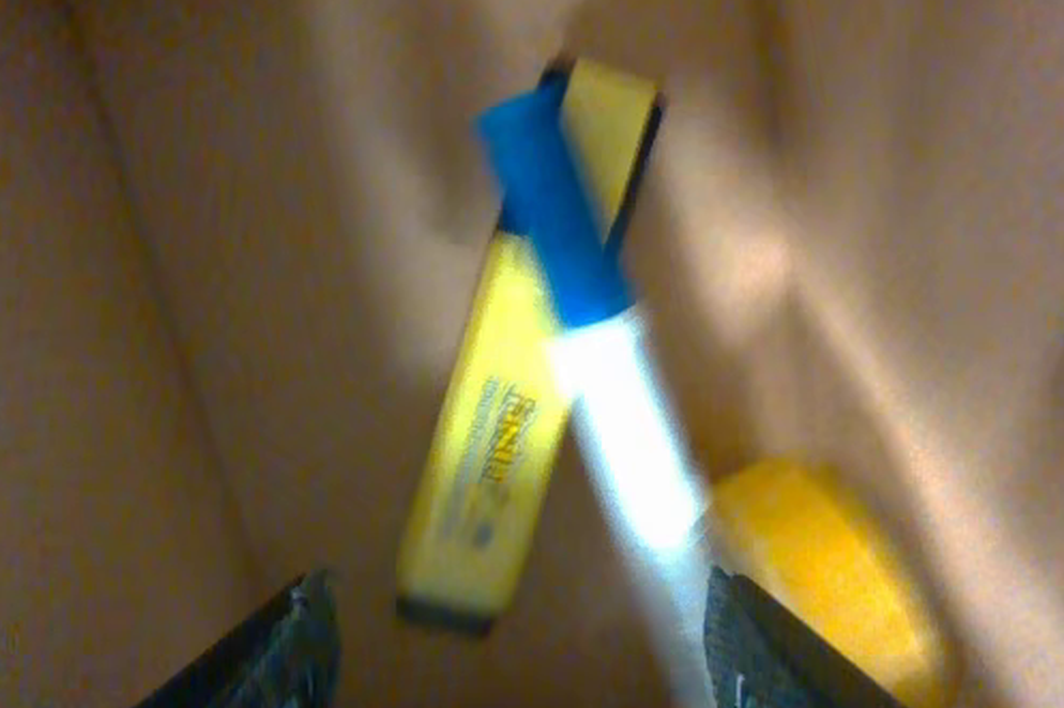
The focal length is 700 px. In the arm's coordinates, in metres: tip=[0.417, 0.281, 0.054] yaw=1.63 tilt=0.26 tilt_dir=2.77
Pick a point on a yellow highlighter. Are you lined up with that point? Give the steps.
Yellow highlighter: at (502, 420)
Going straight down, the gripper lands at: (501, 480)
Error right in the image ≈ 0.001 m
Error up in the image ≈ 0.012 m
Image right, in the arm's axes = (cos(yaw), sin(yaw)) = (cos(1.63), sin(1.63)) = (-0.059, 0.998)
Image up, in the arm's axes = (-sin(yaw), cos(yaw)) = (-0.998, -0.059)
Move = error right * image right + error up * image up = 0.001 * (-0.059, 0.998) + 0.012 * (-0.998, -0.059) = (-0.012, 0.000) m
Target = tip + move = (0.417, 0.281) + (-0.012, 0.000) = (0.405, 0.281) m
Length of the move = sqrt((-0.012)^2 + 0.000^2) = 0.012 m
Lined up (within 0.02 m)? 0.012 < 0.02, so yes
